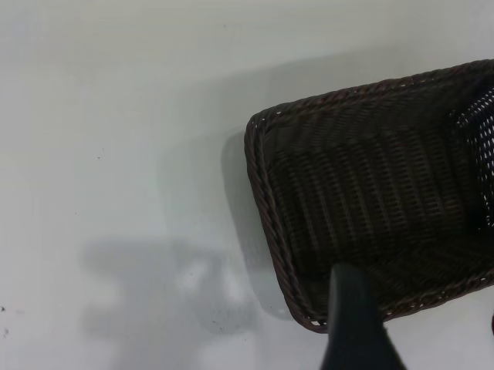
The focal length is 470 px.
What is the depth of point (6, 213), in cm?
45.4
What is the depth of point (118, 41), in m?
0.50
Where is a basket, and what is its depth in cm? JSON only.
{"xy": [371, 176], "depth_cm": 51.1}
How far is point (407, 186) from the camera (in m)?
0.52
